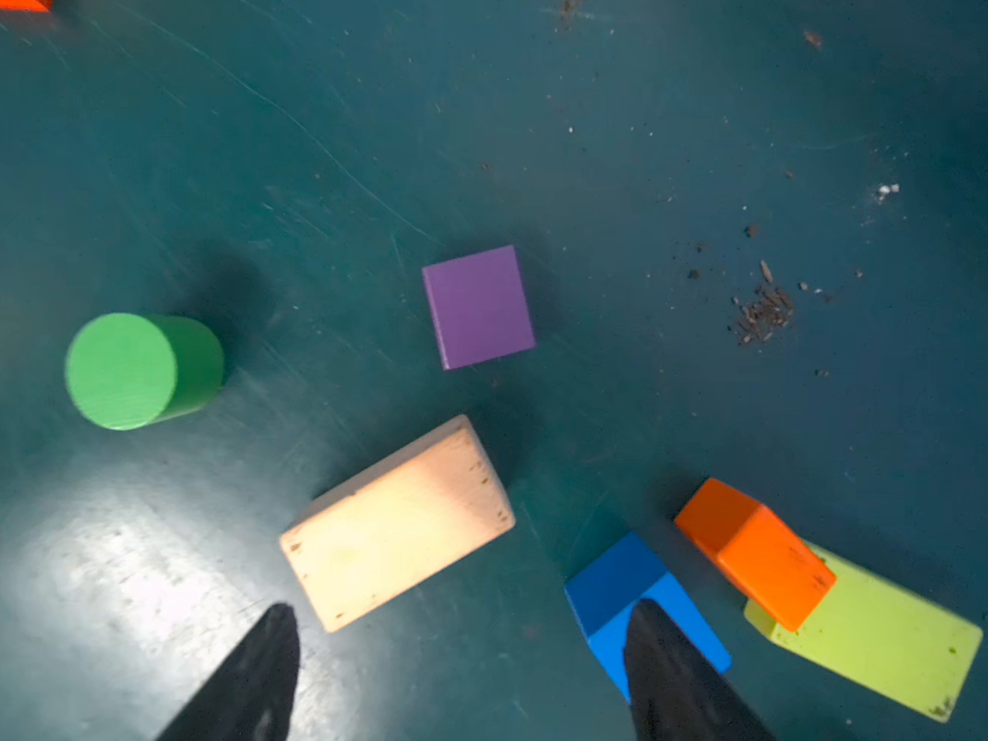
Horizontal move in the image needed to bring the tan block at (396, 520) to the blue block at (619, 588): right.
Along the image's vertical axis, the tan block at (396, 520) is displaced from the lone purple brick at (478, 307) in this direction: down.
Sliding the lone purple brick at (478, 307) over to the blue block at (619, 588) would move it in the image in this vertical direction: down.
